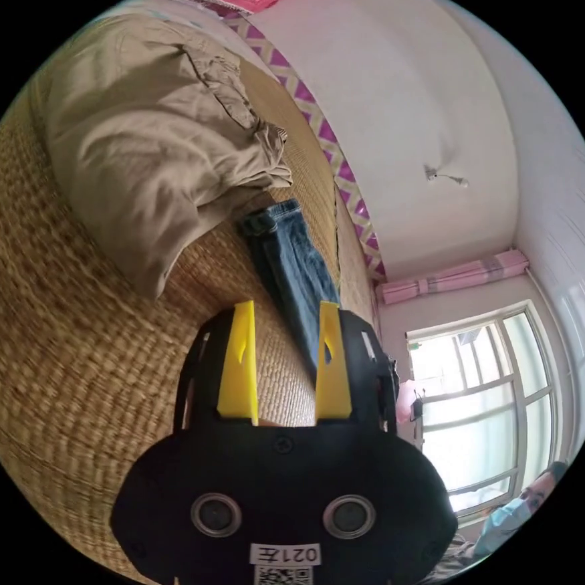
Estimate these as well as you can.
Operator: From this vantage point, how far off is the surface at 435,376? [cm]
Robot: 227.5 centimetres
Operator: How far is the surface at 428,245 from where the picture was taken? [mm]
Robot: 2743 millimetres
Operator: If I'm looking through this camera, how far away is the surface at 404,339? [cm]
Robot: 275.2 centimetres
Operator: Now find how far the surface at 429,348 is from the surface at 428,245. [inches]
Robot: 69.5 inches
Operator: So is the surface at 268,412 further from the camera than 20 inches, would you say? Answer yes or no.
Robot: no
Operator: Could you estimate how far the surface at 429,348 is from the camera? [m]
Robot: 2.562 metres
